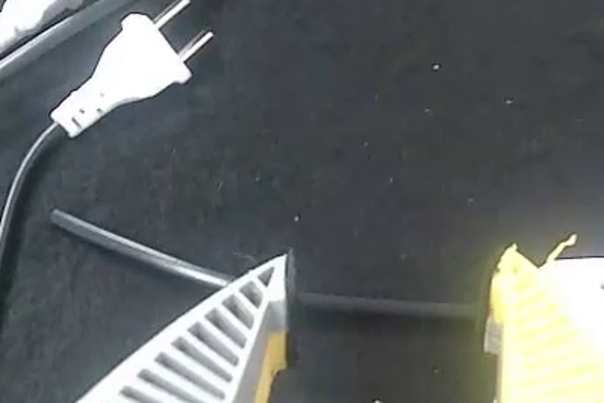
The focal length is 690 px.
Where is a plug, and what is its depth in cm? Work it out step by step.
Position in the image: (140, 64)
Endpoints: (113, 38), (143, 98)
Size in the image = √((143 - 113)² + (98 - 38)²) = 67 px
Physical size ≈ 2.0 cm
Depth = focal length × physical size / size in the image = 690 × 2.0 / 67 = 20.6 cm
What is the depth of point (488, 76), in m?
0.26
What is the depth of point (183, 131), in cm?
21.9
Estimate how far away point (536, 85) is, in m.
0.26
